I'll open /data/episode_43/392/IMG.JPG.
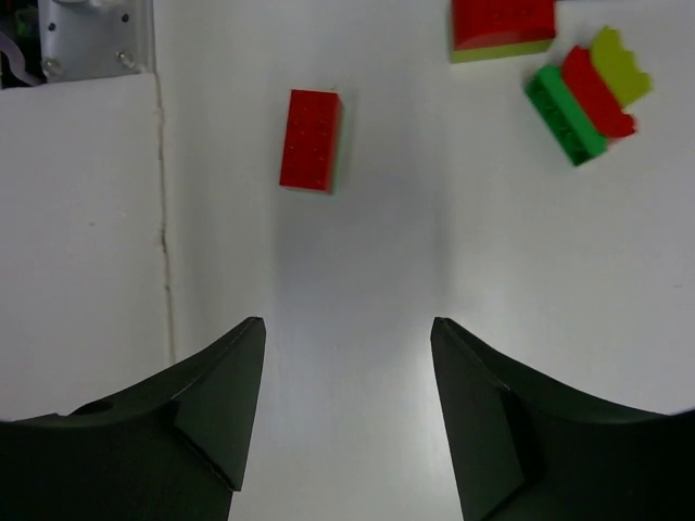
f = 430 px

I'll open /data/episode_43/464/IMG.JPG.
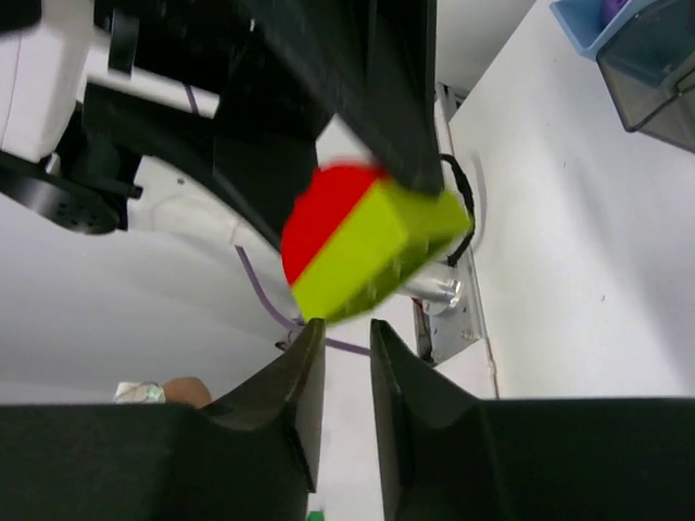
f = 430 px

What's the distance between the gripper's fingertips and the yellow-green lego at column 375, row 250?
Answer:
0.037 metres.
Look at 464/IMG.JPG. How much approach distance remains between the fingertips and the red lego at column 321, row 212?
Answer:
0.025 metres.
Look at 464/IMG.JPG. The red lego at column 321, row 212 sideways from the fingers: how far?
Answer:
Left 0.008 metres.
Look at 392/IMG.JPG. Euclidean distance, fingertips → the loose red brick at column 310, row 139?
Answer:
0.168 metres.
